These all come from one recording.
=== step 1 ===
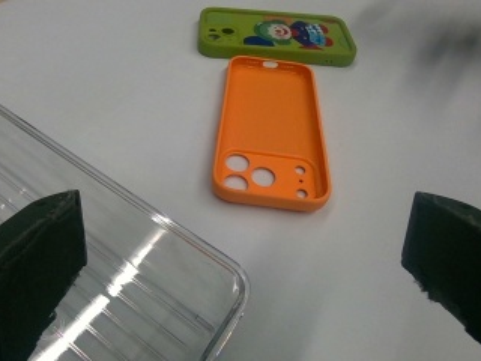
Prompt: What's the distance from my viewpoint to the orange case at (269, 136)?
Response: 9.8 inches.

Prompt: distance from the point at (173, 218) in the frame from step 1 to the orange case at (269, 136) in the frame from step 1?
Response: 3.9 inches.

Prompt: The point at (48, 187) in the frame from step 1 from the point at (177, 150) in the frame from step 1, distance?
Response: 3.5 inches.

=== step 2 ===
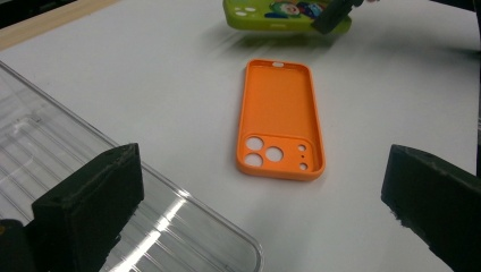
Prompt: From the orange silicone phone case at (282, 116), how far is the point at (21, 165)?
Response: 9.2 inches.

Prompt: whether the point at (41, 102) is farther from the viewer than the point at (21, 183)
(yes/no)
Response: Yes.

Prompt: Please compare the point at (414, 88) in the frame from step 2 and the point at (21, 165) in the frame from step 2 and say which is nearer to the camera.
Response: The point at (21, 165) in the frame from step 2.

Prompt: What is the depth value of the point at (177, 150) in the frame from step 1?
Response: 9.1 inches.

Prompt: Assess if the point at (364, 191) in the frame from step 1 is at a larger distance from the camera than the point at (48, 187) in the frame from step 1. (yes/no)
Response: Yes.

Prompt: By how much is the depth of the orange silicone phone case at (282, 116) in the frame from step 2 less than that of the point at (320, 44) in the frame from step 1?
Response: 2.8 inches.

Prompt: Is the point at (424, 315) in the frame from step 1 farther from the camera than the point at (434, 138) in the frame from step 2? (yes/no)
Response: No.

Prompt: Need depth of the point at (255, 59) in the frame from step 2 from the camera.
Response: 11.5 inches.

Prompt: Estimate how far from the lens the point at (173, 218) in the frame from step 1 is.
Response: 7.8 inches.

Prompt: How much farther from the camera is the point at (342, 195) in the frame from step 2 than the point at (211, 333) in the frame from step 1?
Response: 1.7 inches.

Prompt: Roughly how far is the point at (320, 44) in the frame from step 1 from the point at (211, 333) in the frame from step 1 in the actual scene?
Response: 10.9 inches.

